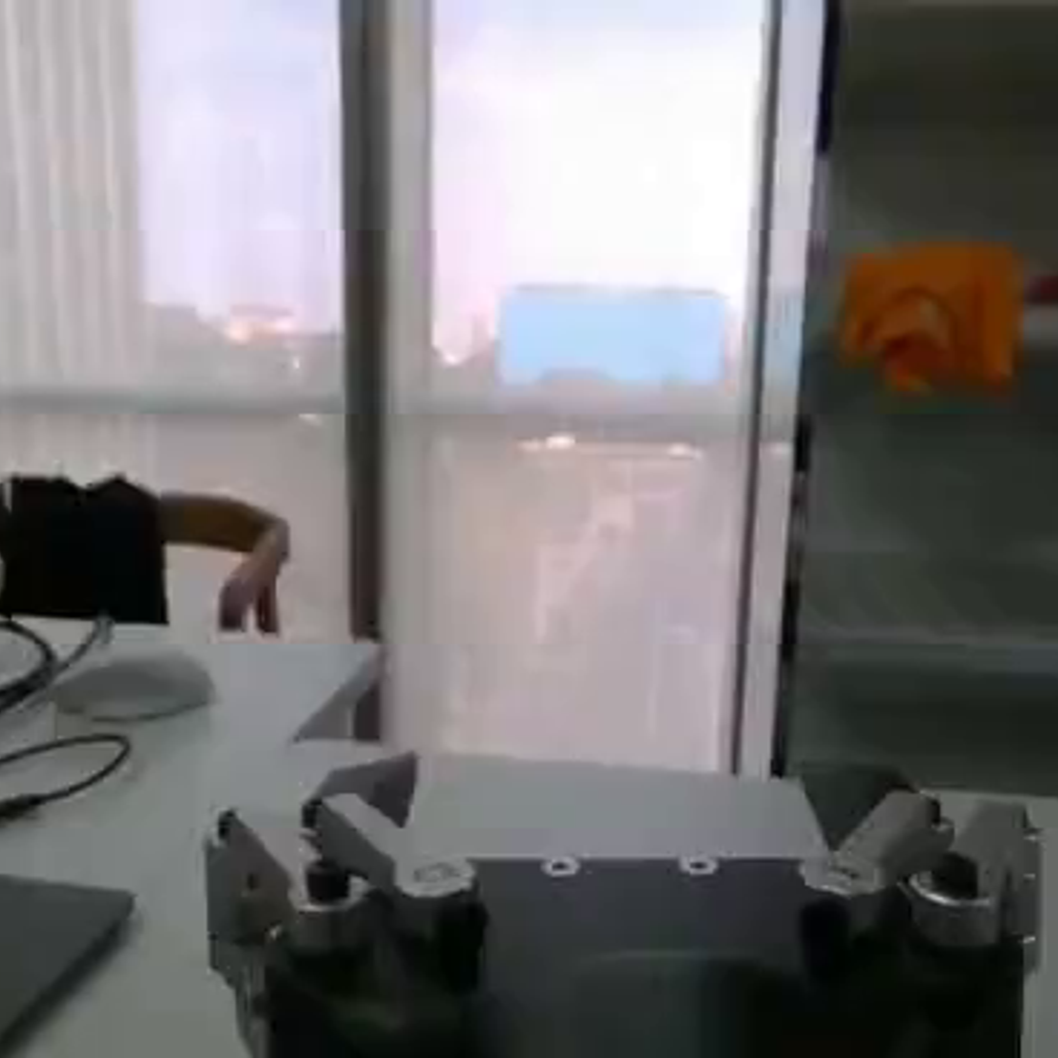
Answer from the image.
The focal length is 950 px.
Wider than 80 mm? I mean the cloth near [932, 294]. yes
